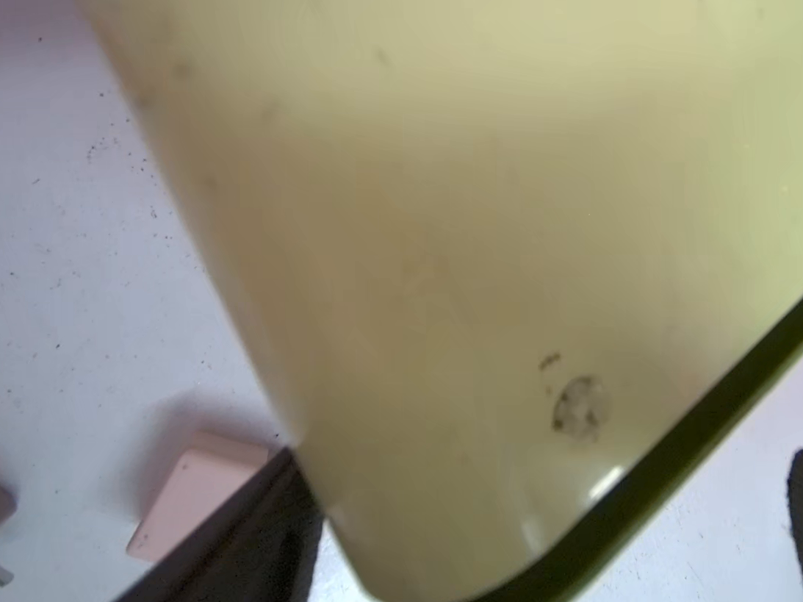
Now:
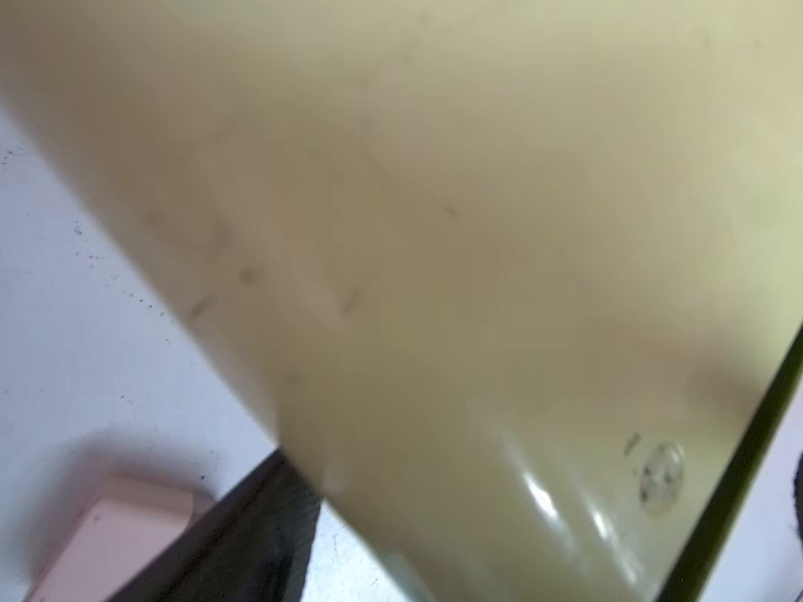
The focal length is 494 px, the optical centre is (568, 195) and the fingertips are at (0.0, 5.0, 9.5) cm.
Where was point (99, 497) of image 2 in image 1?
[185, 449]
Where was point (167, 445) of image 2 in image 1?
[244, 405]
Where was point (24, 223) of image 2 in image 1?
[109, 209]
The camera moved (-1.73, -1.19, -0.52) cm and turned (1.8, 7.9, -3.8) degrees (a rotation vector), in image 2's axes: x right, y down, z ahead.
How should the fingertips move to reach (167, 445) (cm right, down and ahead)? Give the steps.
Same point in image 1: (244, 405)
Lens distortion: small
With the camera's turn undone = (244, 405) rotated by (-1.8, -7.9, 3.8) degrees = (114, 421)
Parallax in x = 114 − 167 = -53 px
Pixels from centre = 114 − 568 = -454 px
Depth = (focal length × move right − pixels from centre × move ahead) / parallax = (494 × (-1.73) − (-454) × (-0.52)) / (-53) = (-854.62 − 236.08) / (-53) = -1090.7 / (-53) = 20.6 cm
Right of the camera ≈ -16.8 cm
Down from the camera ≈ 9.8 cm
From the fingertips = (right, down, depth) − fingertips = (-16.8, 9.8, 20.6) − (0.0, 5.0, 9.5) = (-16.8, 4.8, 11.1) cm
Between the fingers? no
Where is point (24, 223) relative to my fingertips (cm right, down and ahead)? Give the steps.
Same point in image 1: (109, 209)
Lens distortion: small
With the camera's turn undone = (109, 209) rotated by (-1.8, -7.9, 3.8) degrees = (-38, 190)
Parallax in x = -38 − 24 = -62 px
Pixels from centre = -38 − 568 = -606 px
Depth = (focal length × move right − pixels from centre × move ahead) / parallax = (494 × (-1.73) − (-606) × (-0.52)) / (-62) = (-854.62 − 315.12) / (-62) = -1169.74 / (-62) = 18.9 cm
Right of the camera = (x − centre x) × depth / focal length = (24 − 568) × 18.9 / 494 = -20.8 cm
Down from the camera = (y − centre y) × depth / focal length = (223 − 195) × 18.9 / 494 = 1.1 cm
From the fingertips = (right, down, depth) − fingertips = (-20.8, 1.1, 18.9) − (0.0, 5.0, 9.5) = (-20.8, -3.9, 9.4) cm
Between the fingers? no
